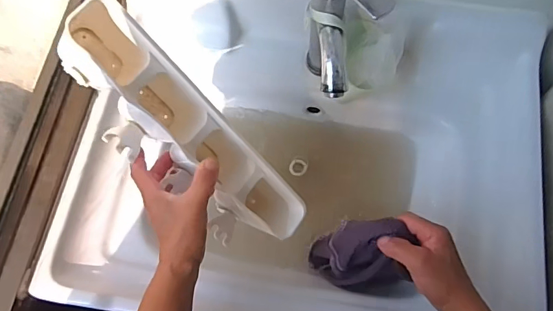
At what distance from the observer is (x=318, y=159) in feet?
2.196

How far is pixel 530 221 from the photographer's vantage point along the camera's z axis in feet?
1.713

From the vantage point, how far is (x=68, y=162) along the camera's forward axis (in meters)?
0.566

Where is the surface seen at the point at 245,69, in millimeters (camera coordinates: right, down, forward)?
(-49, -134, 687)

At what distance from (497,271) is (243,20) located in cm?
49.5

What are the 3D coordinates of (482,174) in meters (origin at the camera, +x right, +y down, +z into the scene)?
(0.277, 0.026, 0.575)

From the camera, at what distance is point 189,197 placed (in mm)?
428

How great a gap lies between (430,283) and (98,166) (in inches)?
17.27

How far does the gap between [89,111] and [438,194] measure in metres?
0.494

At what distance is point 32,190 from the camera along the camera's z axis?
542 millimetres

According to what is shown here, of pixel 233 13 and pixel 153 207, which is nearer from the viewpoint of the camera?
pixel 153 207

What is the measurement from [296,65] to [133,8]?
26.3cm

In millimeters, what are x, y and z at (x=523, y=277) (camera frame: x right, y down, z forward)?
(296, 146, 507)

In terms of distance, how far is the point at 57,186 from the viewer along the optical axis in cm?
55.3

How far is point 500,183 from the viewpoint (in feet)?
1.829

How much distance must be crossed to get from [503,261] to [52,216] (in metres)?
0.566

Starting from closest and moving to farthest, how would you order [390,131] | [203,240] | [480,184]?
[203,240], [480,184], [390,131]

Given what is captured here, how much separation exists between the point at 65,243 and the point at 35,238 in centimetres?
3.5

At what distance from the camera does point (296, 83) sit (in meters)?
0.684

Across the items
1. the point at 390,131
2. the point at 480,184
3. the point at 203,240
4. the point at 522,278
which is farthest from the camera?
the point at 390,131

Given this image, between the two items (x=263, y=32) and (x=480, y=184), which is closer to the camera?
(x=480, y=184)

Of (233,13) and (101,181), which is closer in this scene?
(101,181)

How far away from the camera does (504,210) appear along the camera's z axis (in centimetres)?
54.2
